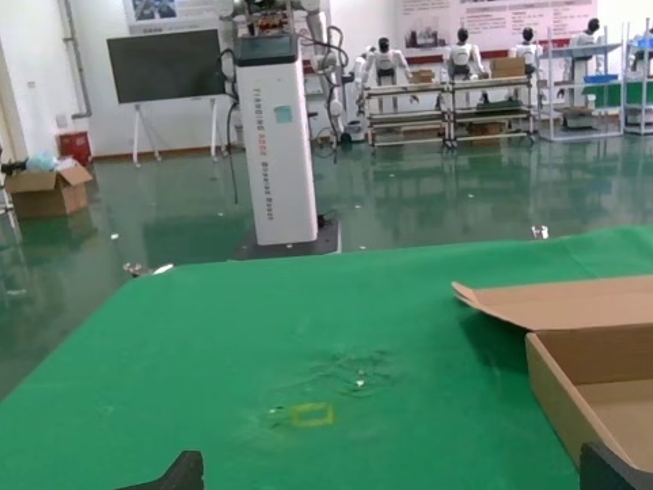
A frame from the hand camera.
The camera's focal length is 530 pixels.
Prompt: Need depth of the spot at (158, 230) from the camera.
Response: 4.14 meters

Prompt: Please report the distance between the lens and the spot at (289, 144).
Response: 2.79 meters

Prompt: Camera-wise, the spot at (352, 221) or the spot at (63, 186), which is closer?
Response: the spot at (352, 221)

